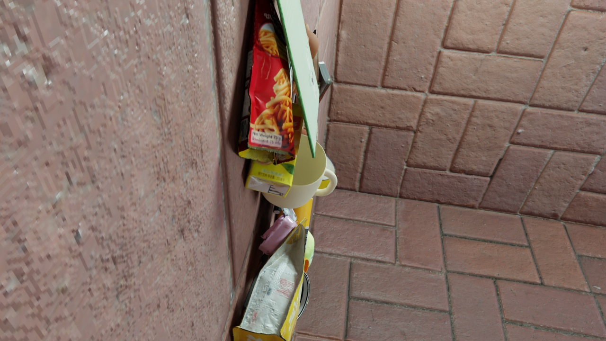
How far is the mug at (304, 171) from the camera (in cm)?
67.3
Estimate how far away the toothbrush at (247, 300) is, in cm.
77.6
